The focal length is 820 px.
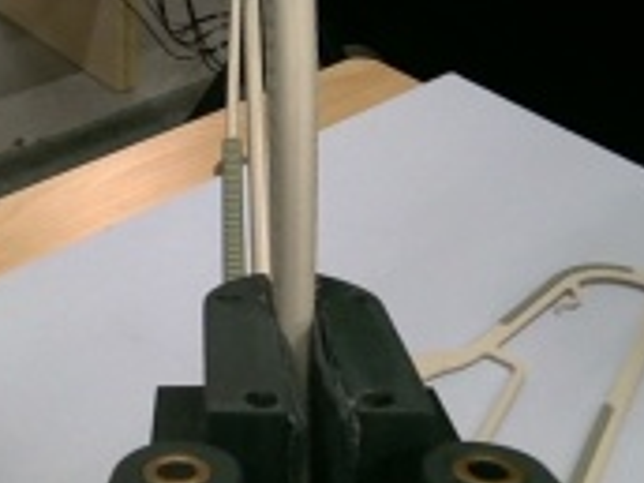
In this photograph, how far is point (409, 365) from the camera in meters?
0.088

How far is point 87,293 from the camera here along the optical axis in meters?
0.489

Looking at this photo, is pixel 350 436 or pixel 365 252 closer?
pixel 350 436

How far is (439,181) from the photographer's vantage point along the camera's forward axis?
64.9cm

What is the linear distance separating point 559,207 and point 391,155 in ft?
0.433

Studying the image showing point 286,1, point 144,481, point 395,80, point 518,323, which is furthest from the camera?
point 395,80

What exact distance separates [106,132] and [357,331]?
1.733 meters

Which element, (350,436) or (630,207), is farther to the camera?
(630,207)

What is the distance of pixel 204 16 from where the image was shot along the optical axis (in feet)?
6.756

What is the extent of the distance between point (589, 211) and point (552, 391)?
19.9 cm

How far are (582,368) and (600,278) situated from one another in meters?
0.092

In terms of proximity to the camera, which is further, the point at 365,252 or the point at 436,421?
the point at 365,252

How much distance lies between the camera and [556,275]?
57.5cm

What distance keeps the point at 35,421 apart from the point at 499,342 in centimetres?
28.0

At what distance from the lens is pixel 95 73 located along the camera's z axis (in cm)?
191.7

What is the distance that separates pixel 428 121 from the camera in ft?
2.360

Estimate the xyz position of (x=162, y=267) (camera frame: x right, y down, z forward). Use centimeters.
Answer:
(-10.4, 1.7, 51.9)

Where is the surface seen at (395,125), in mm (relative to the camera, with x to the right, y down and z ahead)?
(58, -96, 704)

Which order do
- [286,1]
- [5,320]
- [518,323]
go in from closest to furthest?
[286,1] < [5,320] < [518,323]

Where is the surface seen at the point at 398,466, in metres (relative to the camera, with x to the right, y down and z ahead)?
(0.007, 0.022, 0.080)

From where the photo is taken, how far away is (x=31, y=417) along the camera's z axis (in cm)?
40.9

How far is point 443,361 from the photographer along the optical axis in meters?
0.490

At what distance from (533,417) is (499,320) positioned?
7.7 centimetres
